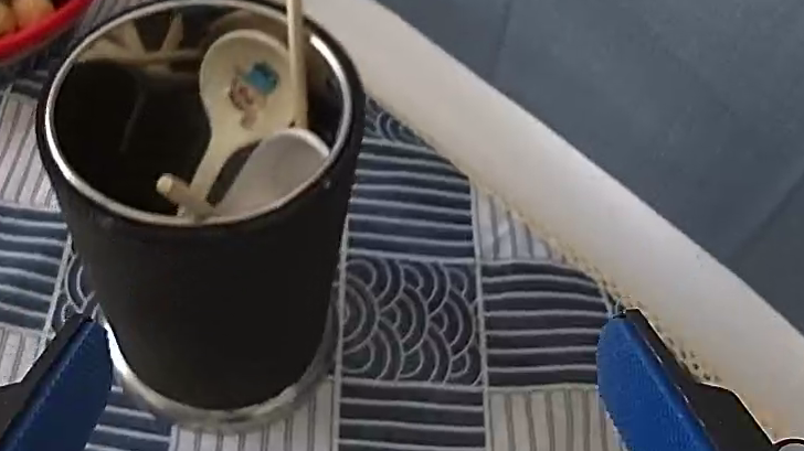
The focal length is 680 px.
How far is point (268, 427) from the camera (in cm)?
29.6
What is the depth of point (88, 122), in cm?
22.4
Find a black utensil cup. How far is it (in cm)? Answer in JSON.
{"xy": [222, 313], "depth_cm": 21.5}
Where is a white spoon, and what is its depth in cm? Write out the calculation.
Position in the image: (246, 79)
Endpoints: (207, 112), (292, 119)
Size in the image = √((292 - 207)² + (119 - 112)²) = 85 px
True size ≈ 3.5 cm
Depth = focal length × true size / size in the image = 680 × 3.5 / 85 = 28.0 cm
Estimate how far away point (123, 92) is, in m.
0.240
